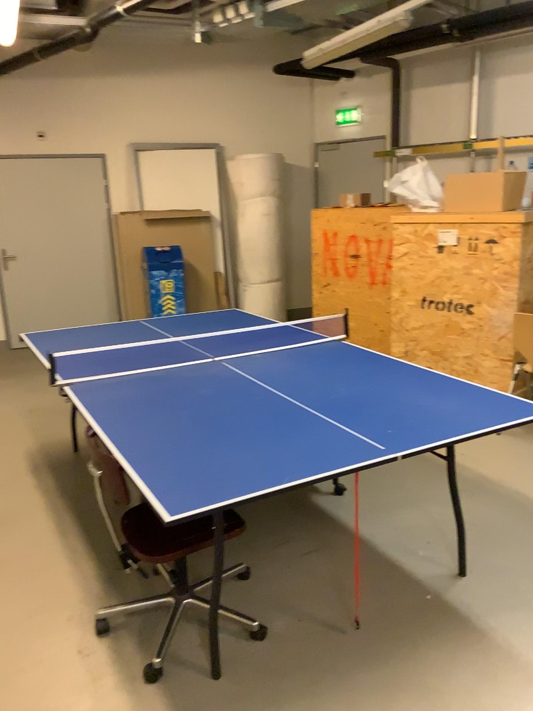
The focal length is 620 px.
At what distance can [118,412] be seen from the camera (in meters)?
2.35

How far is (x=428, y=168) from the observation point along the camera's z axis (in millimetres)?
4422

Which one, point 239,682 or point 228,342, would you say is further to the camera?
point 228,342

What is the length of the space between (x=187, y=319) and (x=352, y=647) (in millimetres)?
2427

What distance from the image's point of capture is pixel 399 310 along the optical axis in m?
4.80

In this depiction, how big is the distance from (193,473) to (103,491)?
139 cm

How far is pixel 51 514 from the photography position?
3151 mm

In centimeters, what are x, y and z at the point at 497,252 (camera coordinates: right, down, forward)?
(153, -68, 408)

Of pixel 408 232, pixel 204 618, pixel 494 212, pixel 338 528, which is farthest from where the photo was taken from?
pixel 408 232

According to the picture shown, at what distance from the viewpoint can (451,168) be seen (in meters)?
4.36

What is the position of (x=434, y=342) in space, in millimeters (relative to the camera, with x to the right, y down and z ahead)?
(1250, -94, 4593)

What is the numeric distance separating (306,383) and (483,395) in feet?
2.40

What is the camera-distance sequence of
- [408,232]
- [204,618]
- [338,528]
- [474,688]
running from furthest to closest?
[408,232] → [338,528] → [204,618] → [474,688]

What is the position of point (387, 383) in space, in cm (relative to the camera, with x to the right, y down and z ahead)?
(52, 12, 265)

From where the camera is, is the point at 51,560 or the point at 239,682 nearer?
the point at 239,682

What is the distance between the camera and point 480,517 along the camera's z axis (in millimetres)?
3001

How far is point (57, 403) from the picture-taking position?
4755 millimetres

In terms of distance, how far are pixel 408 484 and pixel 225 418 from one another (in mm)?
1456

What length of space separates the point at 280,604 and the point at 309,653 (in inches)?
11.5

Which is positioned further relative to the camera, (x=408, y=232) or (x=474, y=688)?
(x=408, y=232)

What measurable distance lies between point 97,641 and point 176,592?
320 millimetres

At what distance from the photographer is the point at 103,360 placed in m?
2.94

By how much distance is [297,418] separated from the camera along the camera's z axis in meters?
2.28
